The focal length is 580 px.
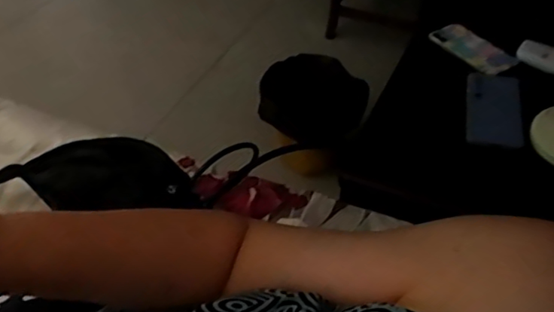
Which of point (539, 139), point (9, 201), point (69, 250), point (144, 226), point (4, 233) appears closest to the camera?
point (4, 233)

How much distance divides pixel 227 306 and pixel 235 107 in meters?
1.115

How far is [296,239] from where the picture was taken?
0.387m

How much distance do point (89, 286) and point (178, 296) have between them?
2.33 inches

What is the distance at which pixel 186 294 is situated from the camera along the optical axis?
385mm

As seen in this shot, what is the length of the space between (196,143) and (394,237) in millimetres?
1194

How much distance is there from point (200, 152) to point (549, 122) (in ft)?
2.913

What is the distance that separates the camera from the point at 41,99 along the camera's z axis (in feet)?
7.199

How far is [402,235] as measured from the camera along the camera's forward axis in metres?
0.335

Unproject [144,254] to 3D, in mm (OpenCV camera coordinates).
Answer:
(-83, 62, 364)

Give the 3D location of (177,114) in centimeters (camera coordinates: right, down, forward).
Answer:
(-25.8, -10.8, 150.5)

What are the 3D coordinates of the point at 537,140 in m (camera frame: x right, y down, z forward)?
(0.377, -0.022, 0.842)

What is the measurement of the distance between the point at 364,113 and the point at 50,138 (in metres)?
0.791

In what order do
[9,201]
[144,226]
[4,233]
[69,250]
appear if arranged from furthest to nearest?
[9,201], [144,226], [69,250], [4,233]

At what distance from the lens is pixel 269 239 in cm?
40.0

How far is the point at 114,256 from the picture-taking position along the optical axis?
350mm

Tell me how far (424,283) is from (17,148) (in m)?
0.669

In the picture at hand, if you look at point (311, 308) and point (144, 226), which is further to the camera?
point (144, 226)

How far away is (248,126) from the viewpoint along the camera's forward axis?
1414mm

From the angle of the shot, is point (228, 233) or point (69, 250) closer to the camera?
point (69, 250)

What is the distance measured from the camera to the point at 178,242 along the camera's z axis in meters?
0.383

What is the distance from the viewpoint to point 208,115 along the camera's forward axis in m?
1.453
